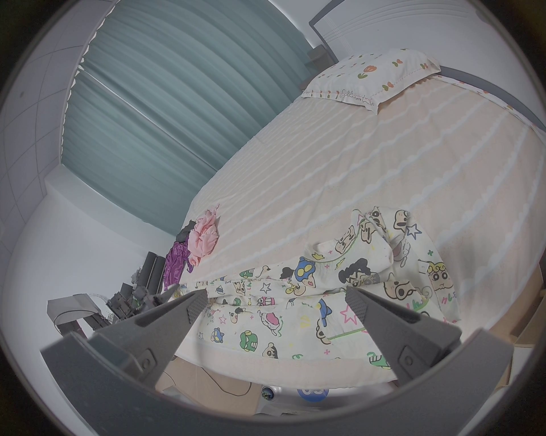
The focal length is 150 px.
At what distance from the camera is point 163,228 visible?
2.27 metres

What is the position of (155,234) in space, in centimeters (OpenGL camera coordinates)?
(-205.9, -28.9, -216.4)

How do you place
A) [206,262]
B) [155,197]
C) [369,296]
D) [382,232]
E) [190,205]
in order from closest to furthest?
[369,296]
[382,232]
[206,262]
[190,205]
[155,197]

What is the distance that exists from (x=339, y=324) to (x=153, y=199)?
2563mm

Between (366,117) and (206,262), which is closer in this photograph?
(366,117)

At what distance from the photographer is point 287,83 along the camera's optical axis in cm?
112.1

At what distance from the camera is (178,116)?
3.827 ft

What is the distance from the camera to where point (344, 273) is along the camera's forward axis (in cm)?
17.0

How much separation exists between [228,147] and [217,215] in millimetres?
1102

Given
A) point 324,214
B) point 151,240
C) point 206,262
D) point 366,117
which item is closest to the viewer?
point 324,214

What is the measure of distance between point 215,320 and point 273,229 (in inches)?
11.40

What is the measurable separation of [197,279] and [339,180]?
2.079 ft

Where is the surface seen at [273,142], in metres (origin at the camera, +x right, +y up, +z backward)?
(0.007, 0.409, -0.738)

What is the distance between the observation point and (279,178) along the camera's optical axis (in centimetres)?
49.9

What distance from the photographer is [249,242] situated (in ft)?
1.43

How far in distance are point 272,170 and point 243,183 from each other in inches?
8.10

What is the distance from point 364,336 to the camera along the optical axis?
0.13 meters

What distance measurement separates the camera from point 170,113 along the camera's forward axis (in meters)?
1.12

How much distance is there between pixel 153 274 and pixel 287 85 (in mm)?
3057

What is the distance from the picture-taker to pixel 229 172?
1.06 m

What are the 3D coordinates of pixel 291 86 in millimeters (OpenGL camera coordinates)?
(190, 1312, -1146)

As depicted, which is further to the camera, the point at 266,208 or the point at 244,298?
the point at 266,208

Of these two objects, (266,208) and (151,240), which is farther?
(151,240)
